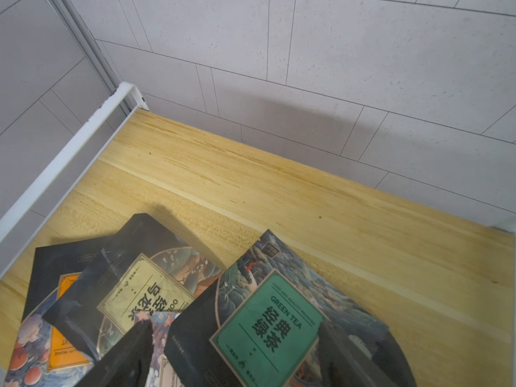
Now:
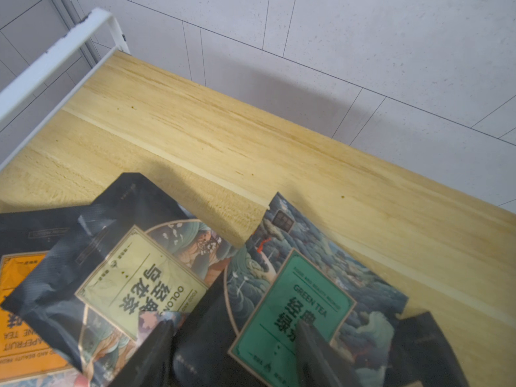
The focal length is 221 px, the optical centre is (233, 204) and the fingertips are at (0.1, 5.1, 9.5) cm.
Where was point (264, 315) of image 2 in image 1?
[243, 317]
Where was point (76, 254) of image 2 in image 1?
[98, 277]
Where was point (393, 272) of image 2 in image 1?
[363, 280]
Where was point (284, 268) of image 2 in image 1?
[265, 282]
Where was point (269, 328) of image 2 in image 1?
[247, 329]
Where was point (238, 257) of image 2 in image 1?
[230, 271]
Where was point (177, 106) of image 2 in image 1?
[184, 150]
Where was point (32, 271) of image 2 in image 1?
[66, 291]
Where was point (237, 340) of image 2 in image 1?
[218, 331]
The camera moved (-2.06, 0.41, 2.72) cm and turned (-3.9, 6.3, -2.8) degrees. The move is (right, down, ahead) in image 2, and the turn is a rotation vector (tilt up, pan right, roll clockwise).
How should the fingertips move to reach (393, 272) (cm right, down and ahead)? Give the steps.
Same point in image 1: (363, 280)
Lens distortion: small
Corrected for the turn = (363, 280) rotated by (3.9, -6.3, 2.8) degrees = (327, 265)
Parallax in x = 327 - 393 = -66 px
Pixels from centre = 327 - 233 = 94 px
Depth = (focal length × move right - pixels from centre × move ahead) / parallax = (221 × (-2.06) - 94 × 2.72) / (-66) = (-455.26 - 255.68) / (-66) = -710.94 / (-66) = 10.8 cm
Right of the camera ≈ 7.8 cm
Down from the camera ≈ 3.1 cm
Offset = (right, down, depth) - fingertips = (7.8, 3.1, 10.8) - (0.1, 5.1, 9.5) = (7.7, -2.0, 1.3) cm
Between the fingers? no
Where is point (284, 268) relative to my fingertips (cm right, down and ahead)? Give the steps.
Same point in image 1: (265, 282)
Lens distortion: small
Corrected for the turn = (265, 282) rotated by (3.9, -6.3, 2.8) degrees = (237, 266)
Parallax in x = 237 - 284 = -47 px
Pixels from centre = 237 - 233 = 4 px
Depth = (focal length × move right - pixels from centre × move ahead) / parallax = (221 × (-2.06) - 4 × 2.72) / (-47) = (-455.26 - 10.88) / (-47) = -466.14 / (-47) = 9.9 cm
Right of the camera ≈ 2.3 cm
Down from the camera ≈ 2.7 cm
Offset = (right, down, depth) - fingertips = (2.3, 2.7, 9.9) - (0.1, 5.1, 9.5) = (2.2, -2.4, 0.4) cm
Between the fingers? no
